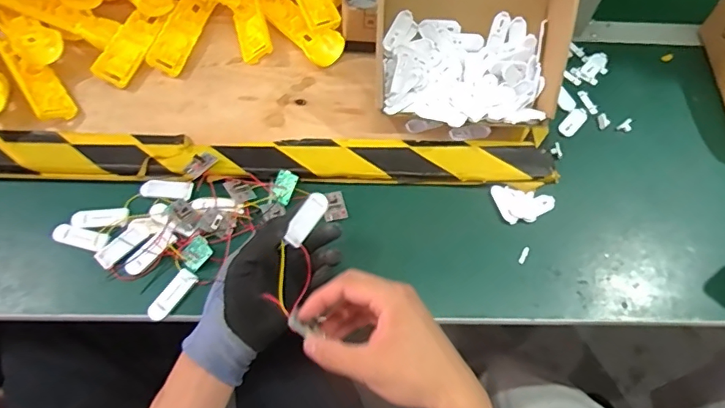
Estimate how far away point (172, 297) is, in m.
0.504
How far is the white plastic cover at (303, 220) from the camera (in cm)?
47.8
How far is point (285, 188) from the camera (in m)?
0.560
